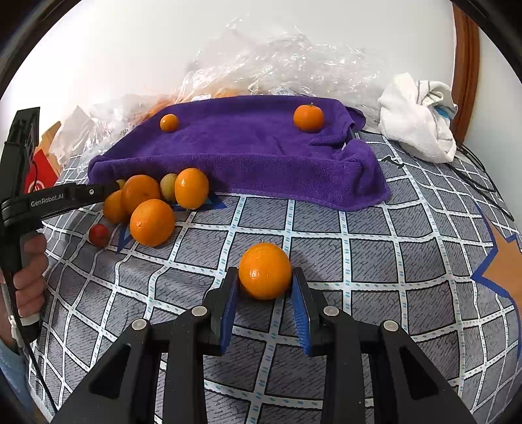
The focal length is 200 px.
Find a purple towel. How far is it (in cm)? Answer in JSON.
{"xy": [249, 147], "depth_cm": 22.9}
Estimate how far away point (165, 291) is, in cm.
12.1
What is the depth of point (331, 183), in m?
0.151
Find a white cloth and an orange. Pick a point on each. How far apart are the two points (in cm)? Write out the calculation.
White cloth: at (414, 108), depth ~ 18.0 cm
Orange: at (265, 270), depth ~ 10.4 cm
Offset in the image plane ~ 26.8 cm
Depth offset = 18.0 - 10.4 = 7.6 cm
Straight-line distance = sqrt(offset in the image plane**2 + depth offset**2) = sqrt(26.8**2 + 7.6**2) = 27.9 cm
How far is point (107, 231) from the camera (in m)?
0.153
